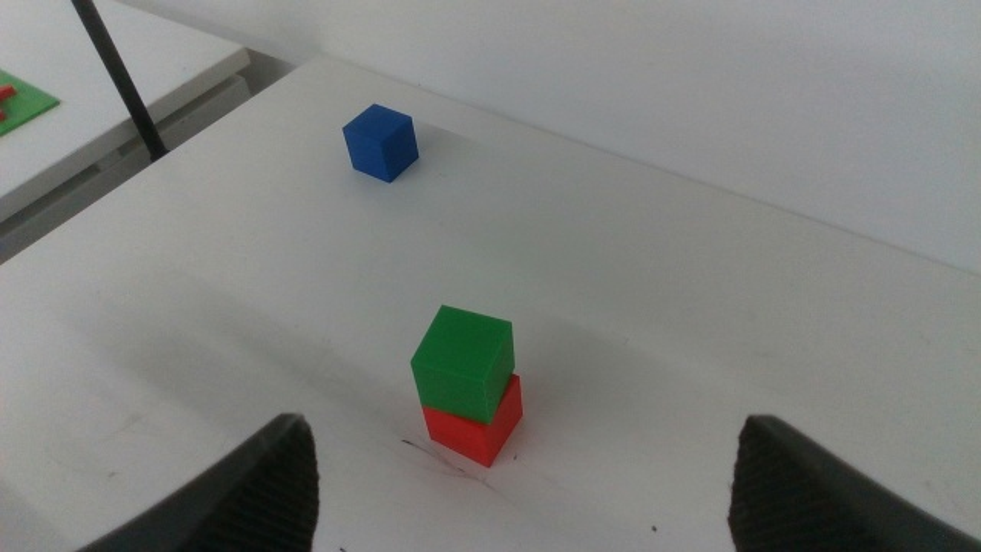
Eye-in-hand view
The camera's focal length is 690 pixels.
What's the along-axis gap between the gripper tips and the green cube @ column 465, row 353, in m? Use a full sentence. Counting only the direction the gripper points, the green cube @ column 465, row 353 is ahead of the jaw tips by 0.278 m.
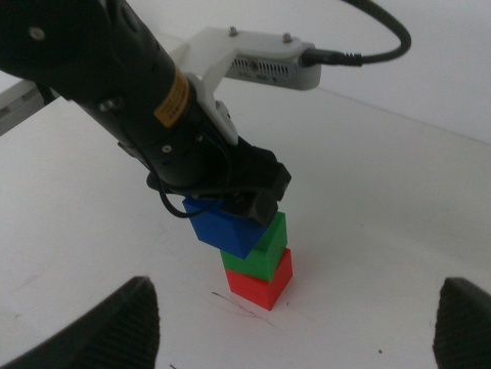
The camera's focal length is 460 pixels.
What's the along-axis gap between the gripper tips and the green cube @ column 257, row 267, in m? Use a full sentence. Counting only the direction the gripper points, the green cube @ column 257, row 267 is ahead of the jaw tips by 0.279 m.
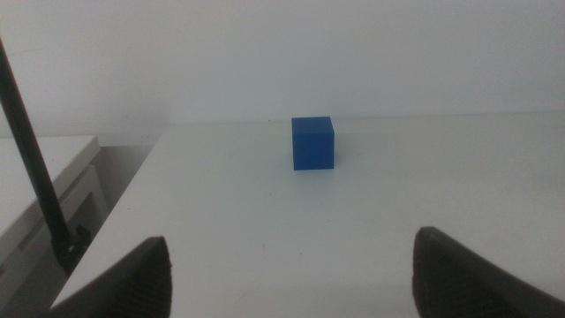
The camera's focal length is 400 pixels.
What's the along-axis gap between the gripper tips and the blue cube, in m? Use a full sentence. Counting only the direction the gripper points, the blue cube is ahead of the jaw tips by 0.373 m.
